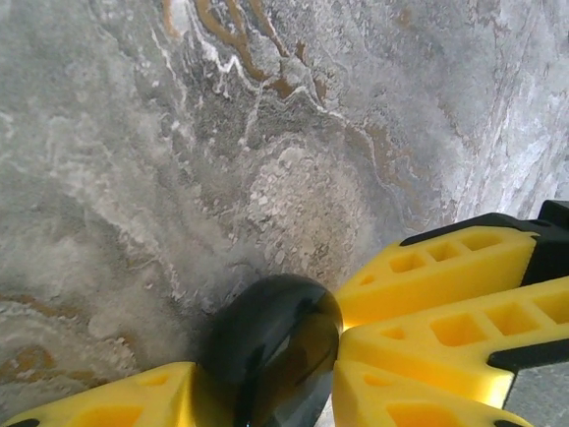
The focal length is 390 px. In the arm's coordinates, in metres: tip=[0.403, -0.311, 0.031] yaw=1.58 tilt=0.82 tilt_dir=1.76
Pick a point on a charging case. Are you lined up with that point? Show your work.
Charging case: at (269, 369)
Where the gripper would land if it went straight down: (264, 381)
Offset right in the picture ≈ -0.005 m
Offset up in the picture ≈ 0.009 m
Picture right, in the arm's axes = (cos(yaw), sin(yaw)) = (cos(1.58), sin(1.58)) = (-0.009, 1.000)
Picture up, in the arm's axes = (-sin(yaw), cos(yaw)) = (-1.000, -0.009)
Move = offset right * picture right + offset up * picture up = -0.005 * (-0.009, 1.000) + 0.009 * (-1.000, -0.009) = (-0.009, -0.005) m
Goal = tip + move = (0.403, -0.311) + (-0.009, -0.005) = (0.394, -0.316) m
Distance to move = sqrt((-0.009)^2 + (-0.005)^2) = 0.010 m
Lined up (within 0.02 m)? 0.010 < 0.02, so yes
